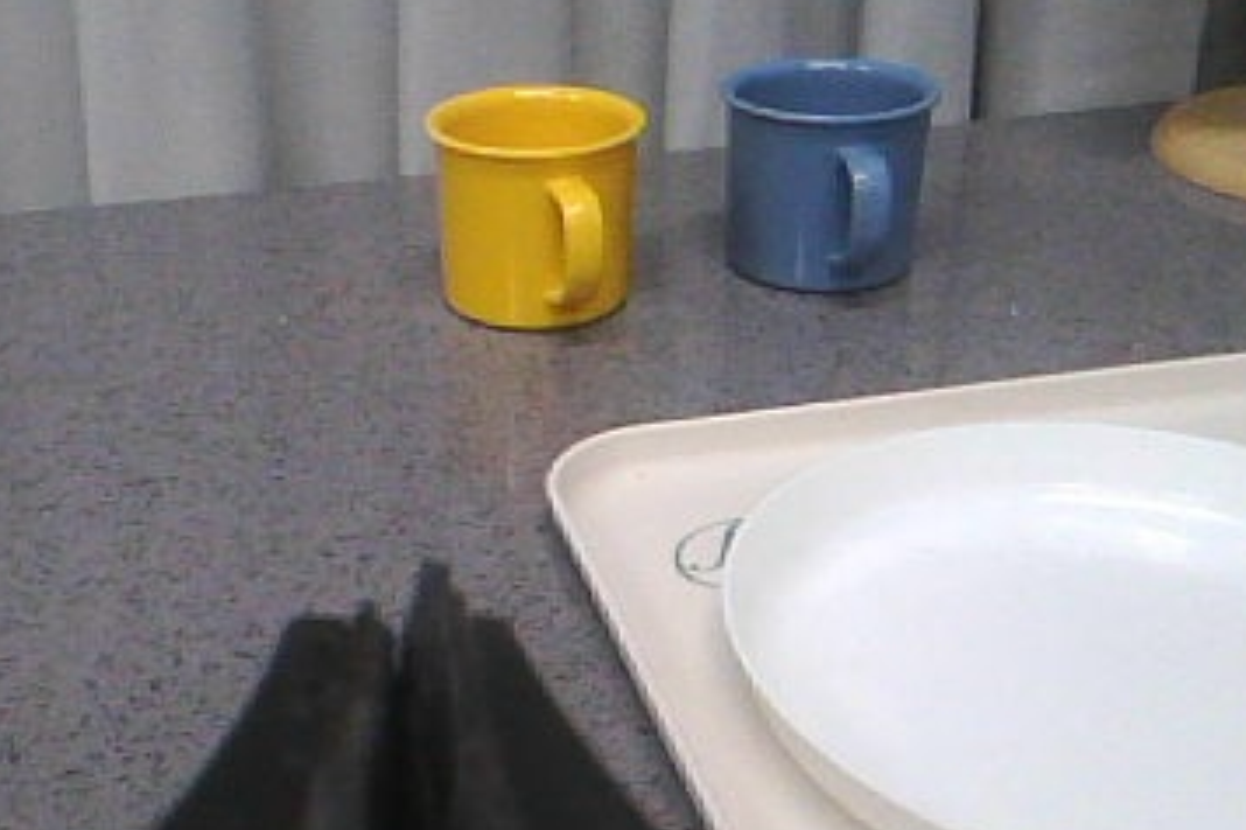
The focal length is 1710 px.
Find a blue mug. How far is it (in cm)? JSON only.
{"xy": [827, 131], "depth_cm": 58.2}
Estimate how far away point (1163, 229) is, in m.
0.656
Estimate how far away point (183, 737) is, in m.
0.391
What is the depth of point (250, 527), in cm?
47.8
